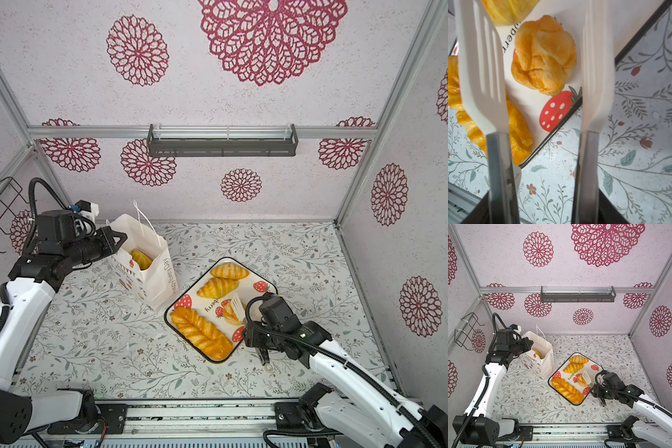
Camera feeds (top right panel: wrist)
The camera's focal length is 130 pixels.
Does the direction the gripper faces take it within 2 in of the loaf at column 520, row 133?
Yes.
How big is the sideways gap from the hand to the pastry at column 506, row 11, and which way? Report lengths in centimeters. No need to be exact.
Left: 5 cm.
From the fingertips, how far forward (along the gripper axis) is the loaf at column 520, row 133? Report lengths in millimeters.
81 mm.
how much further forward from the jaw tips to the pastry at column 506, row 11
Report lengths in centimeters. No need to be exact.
16 cm.
